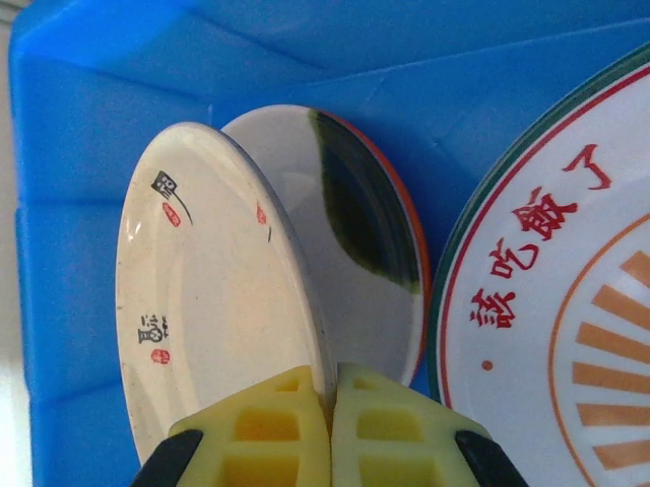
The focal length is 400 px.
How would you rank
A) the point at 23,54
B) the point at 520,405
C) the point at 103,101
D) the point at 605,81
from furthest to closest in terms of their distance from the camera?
1. the point at 103,101
2. the point at 23,54
3. the point at 520,405
4. the point at 605,81

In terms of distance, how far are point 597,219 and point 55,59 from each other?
20.8cm

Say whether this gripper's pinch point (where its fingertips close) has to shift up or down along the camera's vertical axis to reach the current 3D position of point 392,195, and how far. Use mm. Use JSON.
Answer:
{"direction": "up", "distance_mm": 49}

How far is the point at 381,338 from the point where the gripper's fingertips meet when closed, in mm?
57

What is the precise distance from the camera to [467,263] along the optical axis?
12.6 centimetres

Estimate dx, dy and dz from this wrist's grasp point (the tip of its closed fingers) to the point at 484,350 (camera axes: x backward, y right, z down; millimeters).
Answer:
(-34, 51, 1)

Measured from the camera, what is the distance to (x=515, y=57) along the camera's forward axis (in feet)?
0.413

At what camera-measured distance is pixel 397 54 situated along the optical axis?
0.140 m

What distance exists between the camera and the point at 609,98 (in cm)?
10.1

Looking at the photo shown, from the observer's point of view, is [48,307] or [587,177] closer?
[587,177]

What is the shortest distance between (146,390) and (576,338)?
0.174 m

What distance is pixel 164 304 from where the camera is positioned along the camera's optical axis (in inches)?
7.00

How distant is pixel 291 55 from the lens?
0.478 ft

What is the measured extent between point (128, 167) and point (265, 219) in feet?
0.469

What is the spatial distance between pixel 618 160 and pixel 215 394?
0.515 ft

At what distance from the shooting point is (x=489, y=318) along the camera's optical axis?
4.99 inches

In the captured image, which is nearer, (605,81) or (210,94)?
(605,81)

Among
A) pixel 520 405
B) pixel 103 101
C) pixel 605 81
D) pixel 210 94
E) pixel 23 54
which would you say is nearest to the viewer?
pixel 605 81

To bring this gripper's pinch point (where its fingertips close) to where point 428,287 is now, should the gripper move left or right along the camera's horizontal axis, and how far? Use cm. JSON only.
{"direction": "right", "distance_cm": 3.3}

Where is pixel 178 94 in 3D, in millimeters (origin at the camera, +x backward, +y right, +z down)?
(-205, -75, -77)

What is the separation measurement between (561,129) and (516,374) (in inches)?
2.93

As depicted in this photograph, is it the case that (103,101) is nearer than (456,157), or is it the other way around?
(456,157)

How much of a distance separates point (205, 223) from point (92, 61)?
3.53 inches

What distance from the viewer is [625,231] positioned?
0.353 ft

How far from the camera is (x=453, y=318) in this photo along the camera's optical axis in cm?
12.9

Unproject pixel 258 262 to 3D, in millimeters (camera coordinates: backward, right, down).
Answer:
(-128, -21, 6)

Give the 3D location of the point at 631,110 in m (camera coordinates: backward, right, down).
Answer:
(-0.100, 0.078, -0.034)
